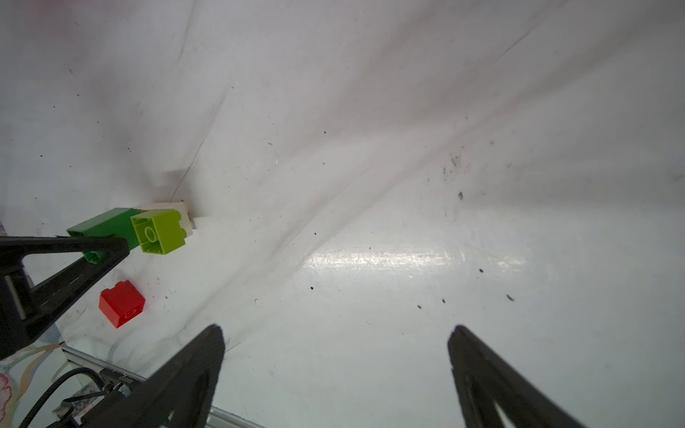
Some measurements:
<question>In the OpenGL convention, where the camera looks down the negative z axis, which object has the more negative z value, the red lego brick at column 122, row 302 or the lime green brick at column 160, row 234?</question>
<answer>The red lego brick</answer>
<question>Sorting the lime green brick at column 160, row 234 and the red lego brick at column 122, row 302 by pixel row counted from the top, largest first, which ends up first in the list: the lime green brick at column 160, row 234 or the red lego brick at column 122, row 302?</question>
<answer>The red lego brick</answer>
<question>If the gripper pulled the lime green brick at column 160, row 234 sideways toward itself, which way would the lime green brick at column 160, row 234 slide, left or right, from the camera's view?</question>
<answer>Right</answer>
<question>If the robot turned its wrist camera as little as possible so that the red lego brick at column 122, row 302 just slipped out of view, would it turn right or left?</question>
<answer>Right</answer>
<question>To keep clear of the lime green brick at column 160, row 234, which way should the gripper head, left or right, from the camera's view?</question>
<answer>Right</answer>
